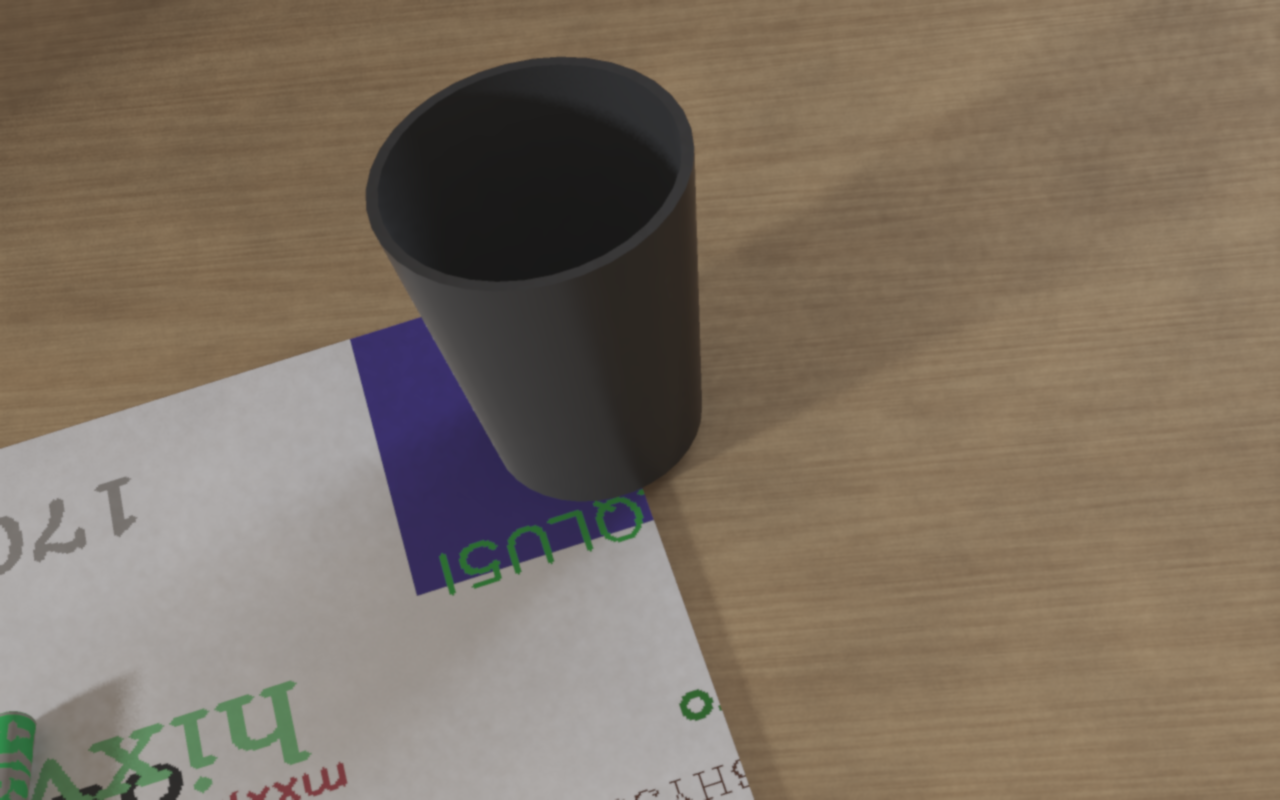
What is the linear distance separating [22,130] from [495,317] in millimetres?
274

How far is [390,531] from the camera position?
63.7 cm

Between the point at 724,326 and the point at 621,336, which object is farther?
the point at 724,326

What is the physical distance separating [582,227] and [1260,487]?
185 millimetres

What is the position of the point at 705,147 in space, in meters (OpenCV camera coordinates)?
(0.019, -0.074, 0.717)

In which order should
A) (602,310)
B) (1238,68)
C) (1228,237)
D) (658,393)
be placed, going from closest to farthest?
(602,310), (658,393), (1228,237), (1238,68)

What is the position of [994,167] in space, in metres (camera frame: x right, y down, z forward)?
(0.101, -0.066, 0.692)

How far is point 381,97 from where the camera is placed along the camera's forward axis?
0.757 m

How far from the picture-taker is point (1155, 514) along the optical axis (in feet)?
1.978

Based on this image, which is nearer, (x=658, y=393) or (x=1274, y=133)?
(x=658, y=393)

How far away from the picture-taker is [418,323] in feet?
2.250

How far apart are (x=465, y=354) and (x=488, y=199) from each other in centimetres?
5.6

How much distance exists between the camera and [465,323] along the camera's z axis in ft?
1.881

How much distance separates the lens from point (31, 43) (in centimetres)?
80.5

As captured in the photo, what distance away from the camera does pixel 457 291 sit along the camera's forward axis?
562mm

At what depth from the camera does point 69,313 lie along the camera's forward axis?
0.717 meters

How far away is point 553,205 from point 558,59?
0.044 meters
